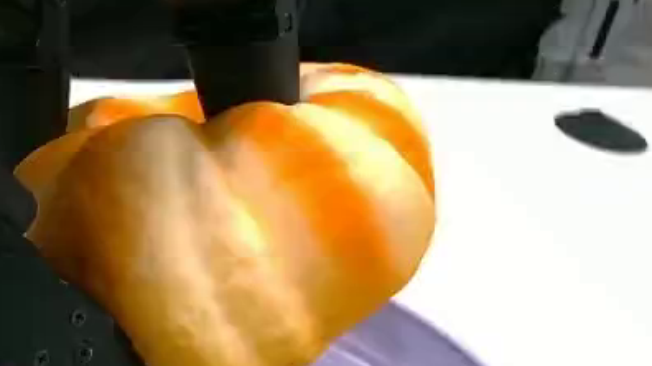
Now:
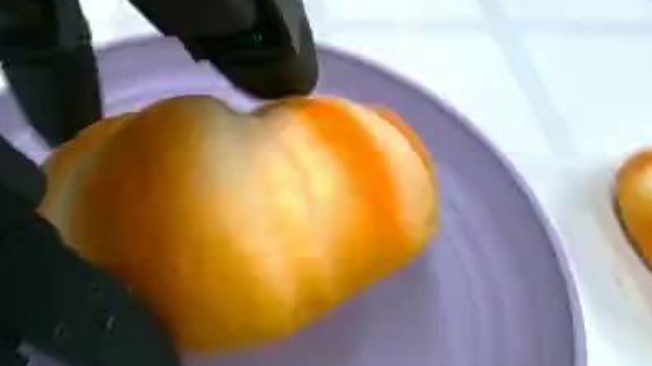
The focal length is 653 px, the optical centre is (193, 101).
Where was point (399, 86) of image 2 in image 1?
[399, 314]
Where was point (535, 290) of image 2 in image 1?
out of view
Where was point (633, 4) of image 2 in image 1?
[598, 231]
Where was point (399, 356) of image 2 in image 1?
out of view
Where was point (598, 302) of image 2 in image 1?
out of view
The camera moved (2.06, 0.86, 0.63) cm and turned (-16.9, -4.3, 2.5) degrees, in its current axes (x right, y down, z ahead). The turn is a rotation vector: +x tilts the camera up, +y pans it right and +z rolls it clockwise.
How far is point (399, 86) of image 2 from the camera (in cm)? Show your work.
Match in image 1: (399, 314)
Lens distortion: small
Without the rotation = (399, 314) rotated by (16.9, 4.3, -2.5) degrees = (448, 107)
Disparity in x = 448 − 399 = 49 px
Pixels from centre = 448 − 193 = 255 px
Depth = (focal length × move right − pixels from centre × move ahead) / disparity = (653 × 2.06 − 255 × 0.63) / 49 = (1345.18 − 160.65) / 49 = 1184.53 / 49 = 24.2 cm
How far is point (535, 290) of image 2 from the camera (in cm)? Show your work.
Match in image 1: out of view, so can't triangulate
Depth ≈ 18.5 cm
